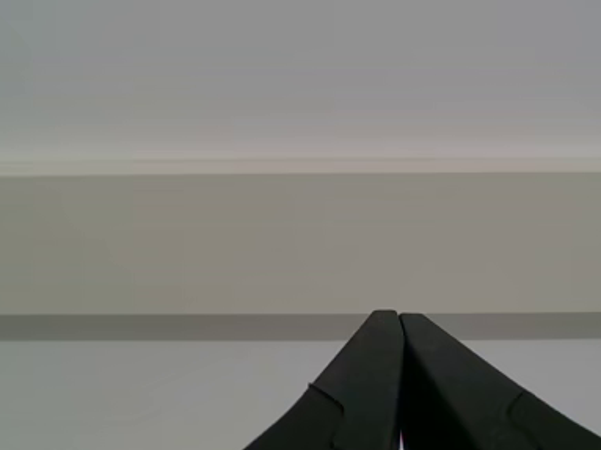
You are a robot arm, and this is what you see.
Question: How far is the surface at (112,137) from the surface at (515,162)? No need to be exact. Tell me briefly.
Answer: 32 cm or so.

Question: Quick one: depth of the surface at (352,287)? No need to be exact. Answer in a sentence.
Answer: The depth is 51 cm.

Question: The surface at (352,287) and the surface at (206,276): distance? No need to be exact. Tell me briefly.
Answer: 12 cm

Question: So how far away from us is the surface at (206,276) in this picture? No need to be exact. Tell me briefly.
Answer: Close to 52 cm.

